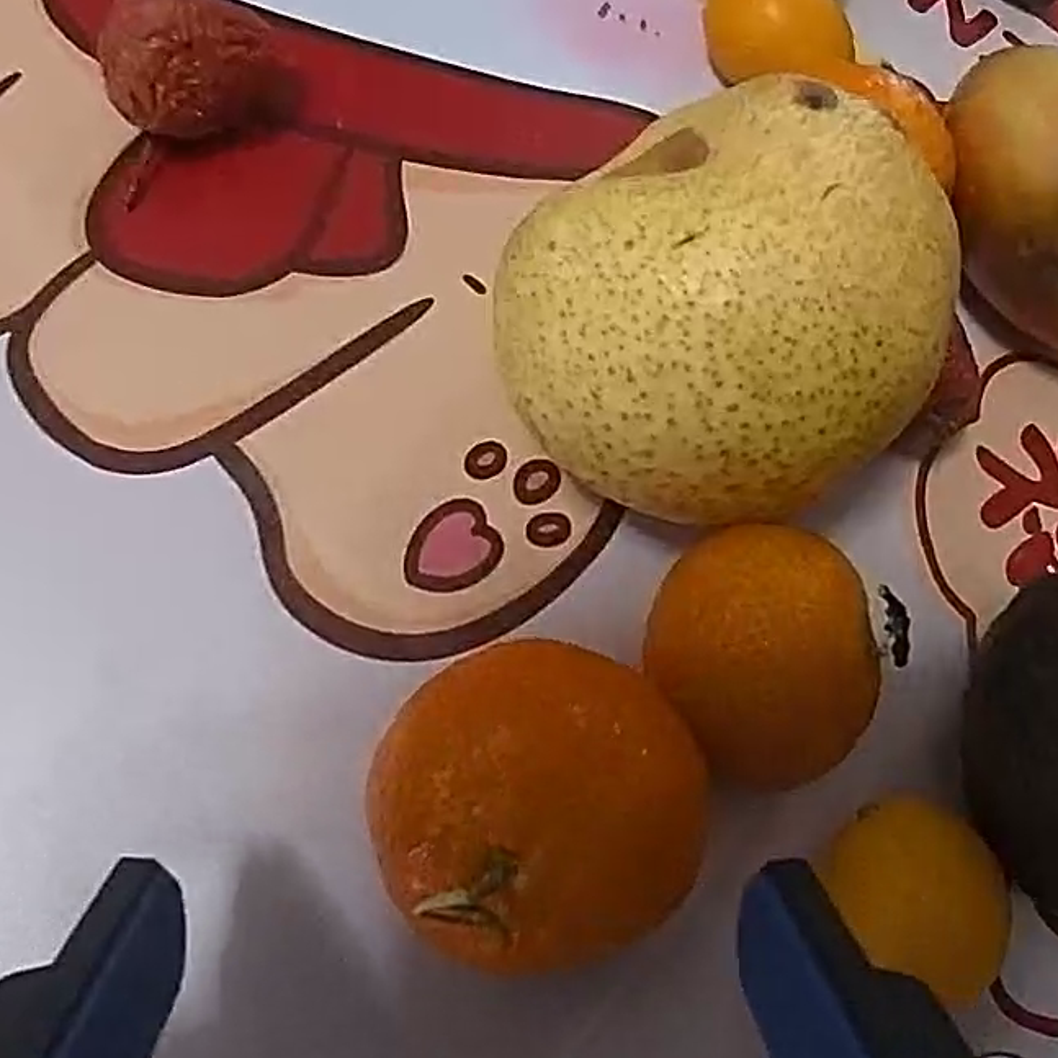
Would a line sliding down from the top of the photo reach the small kumquat at column 918, row 896 before the yellow pear at column 718, row 298? Return JSON.
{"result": "no"}
Which way in the image would the red lychee at column 187, row 59 need to slide to cover the yellow pear at column 718, row 298, left or right? Return JSON.
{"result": "right"}
To reach the yellow pear at column 718, row 298 from the image centre, should the gripper move away from or towards the image's right edge? Return JSON.
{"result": "towards"}
Ranking the objects by how close they appear to the image's bottom edge, closest first, does the yellow pear at column 718, row 298 rank above the large orange at column 533, row 803? Return JSON.
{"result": "no"}
To push the large orange at column 533, row 803 closer to the red lychee at column 187, row 59, which way in the camera image should the gripper shove it, right or left? Return JSON.
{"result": "left"}
Ranking the objects by how close they appear to the image's bottom edge, closest first, does the red lychee at column 187, row 59 rank above the small kumquat at column 918, row 896? Return JSON.
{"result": "no"}
